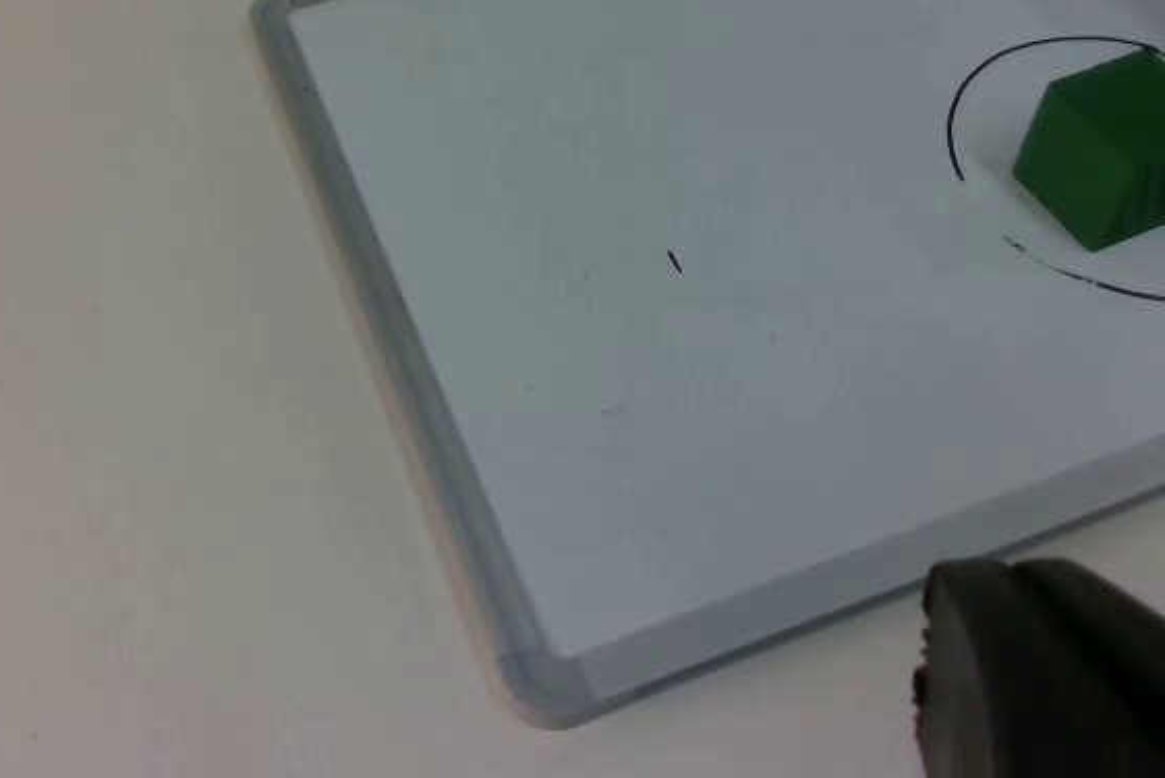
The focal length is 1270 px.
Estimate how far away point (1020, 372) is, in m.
0.46
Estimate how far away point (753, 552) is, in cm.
42.1
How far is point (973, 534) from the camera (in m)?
0.42
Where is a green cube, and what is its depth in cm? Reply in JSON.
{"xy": [1093, 150], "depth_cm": 47.8}
